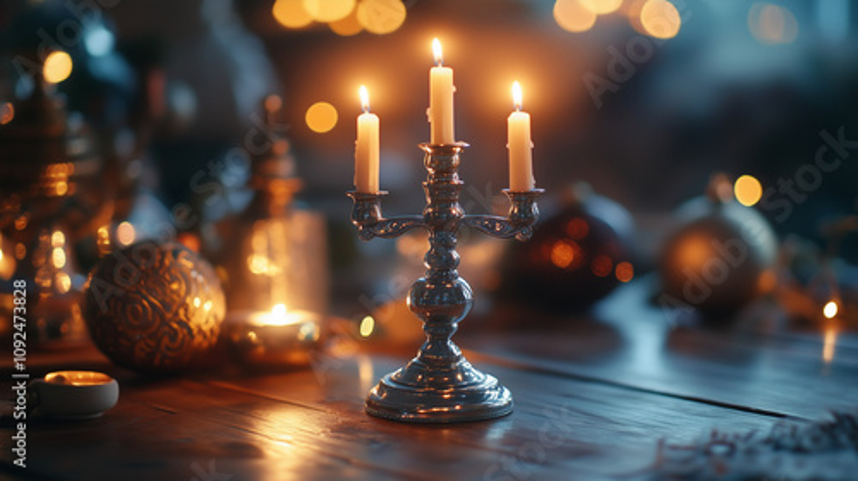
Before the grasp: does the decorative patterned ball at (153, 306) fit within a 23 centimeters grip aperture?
yes
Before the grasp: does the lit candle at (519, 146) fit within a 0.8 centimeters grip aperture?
no
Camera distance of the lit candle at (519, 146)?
approximately 108.3 centimeters
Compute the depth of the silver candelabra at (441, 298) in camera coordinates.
approximately 111.0 centimeters
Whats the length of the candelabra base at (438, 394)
approximately 10.3 centimeters
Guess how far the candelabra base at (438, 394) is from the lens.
approximately 110.4 centimeters
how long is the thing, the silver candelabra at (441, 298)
approximately 19.7 centimeters
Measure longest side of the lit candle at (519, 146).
approximately 7.6 centimeters
